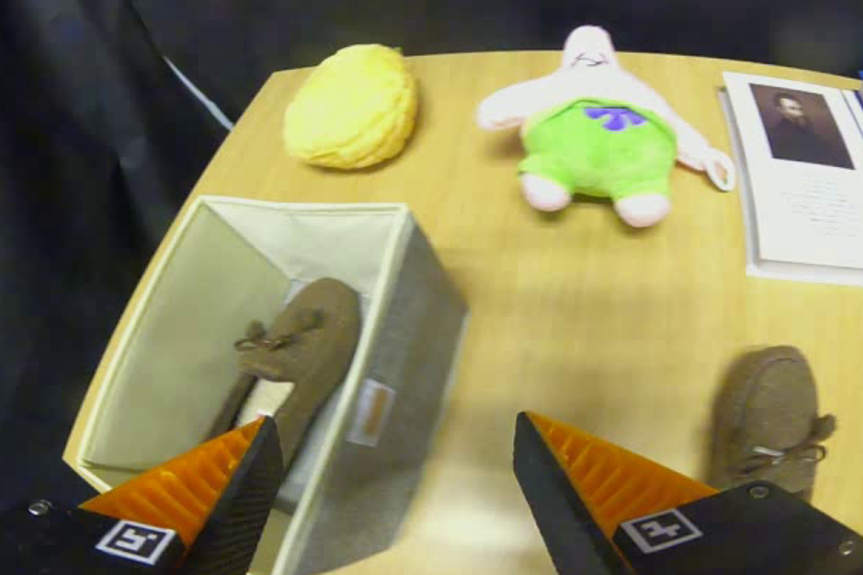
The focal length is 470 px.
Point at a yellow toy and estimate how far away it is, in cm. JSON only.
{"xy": [353, 112], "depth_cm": 47.6}
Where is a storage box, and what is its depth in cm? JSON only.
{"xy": [250, 247], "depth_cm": 40.8}
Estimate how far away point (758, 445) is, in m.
0.200
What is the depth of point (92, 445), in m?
0.257
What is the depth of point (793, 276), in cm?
29.9
